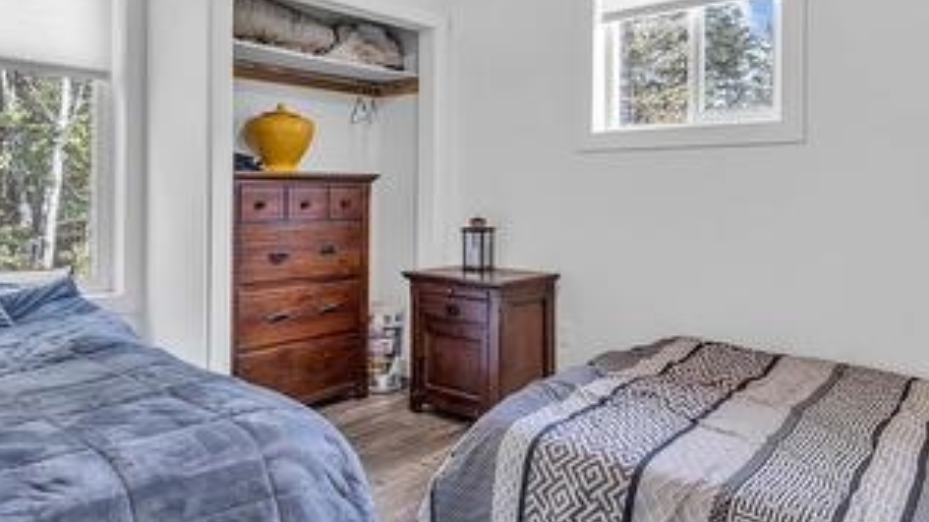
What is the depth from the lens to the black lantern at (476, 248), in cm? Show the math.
Opposite edges: (478, 216), (478, 272)
True size across the line of sight ≈ 30.7 cm
Size in pixels = 272 − 216 = 56 px
Focal length ≈ 700 px
Distance from the camera = focal length × true size / size in pixels = 700 × 30.7 / 56 = 383.8 cm
